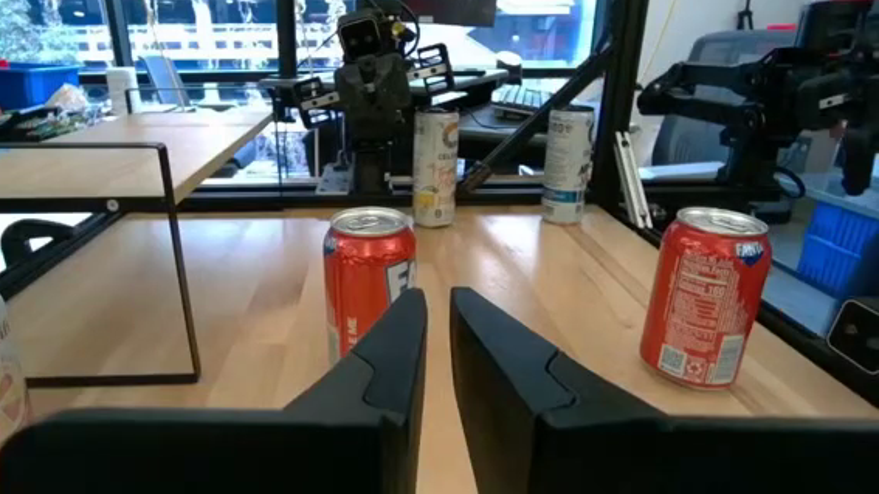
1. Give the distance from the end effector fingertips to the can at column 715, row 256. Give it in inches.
11.7
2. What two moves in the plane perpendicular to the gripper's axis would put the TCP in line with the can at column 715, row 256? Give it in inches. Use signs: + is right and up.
[8.0, -3.0]
